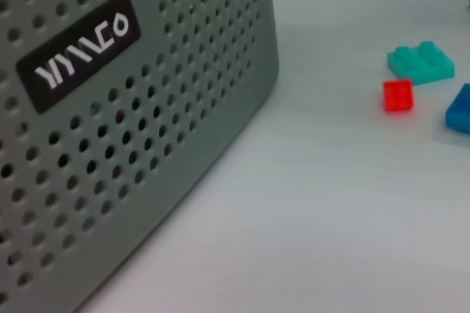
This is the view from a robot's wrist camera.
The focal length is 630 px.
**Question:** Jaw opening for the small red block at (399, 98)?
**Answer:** Around 15 mm.

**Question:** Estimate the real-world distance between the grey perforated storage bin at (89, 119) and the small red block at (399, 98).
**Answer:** Around 181 mm.

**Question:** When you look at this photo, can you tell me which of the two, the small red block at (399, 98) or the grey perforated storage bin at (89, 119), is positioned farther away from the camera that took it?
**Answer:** The small red block.

